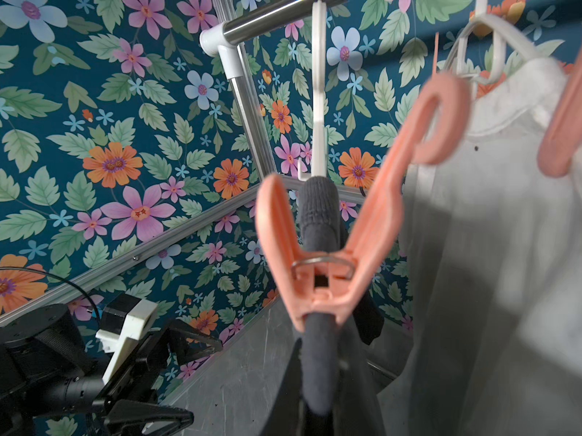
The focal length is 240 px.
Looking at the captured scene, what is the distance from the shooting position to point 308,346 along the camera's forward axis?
70 mm

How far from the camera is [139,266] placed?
65.9 centimetres

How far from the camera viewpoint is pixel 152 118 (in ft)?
1.982

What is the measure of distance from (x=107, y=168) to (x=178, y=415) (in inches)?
19.66

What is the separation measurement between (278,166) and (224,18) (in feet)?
1.259

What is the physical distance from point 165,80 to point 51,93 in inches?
8.07

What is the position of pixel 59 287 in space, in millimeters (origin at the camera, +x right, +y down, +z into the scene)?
(-483, 136, 564)

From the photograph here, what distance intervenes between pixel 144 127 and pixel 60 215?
0.782 feet

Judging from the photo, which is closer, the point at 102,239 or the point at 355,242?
the point at 355,242

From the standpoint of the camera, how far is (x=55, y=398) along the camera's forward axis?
0.980 ft

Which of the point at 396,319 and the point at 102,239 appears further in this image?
the point at 396,319

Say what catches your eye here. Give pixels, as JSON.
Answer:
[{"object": "salmon-pink clothespin", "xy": [313, 287]}]

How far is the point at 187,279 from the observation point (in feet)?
2.468

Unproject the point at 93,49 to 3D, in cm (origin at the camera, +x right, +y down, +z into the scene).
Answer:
(-38.9, -31.2, 51.6)

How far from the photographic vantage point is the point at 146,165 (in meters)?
0.615

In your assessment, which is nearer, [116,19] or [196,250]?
[116,19]

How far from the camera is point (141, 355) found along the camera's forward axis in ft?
1.076

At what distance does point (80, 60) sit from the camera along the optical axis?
509 millimetres
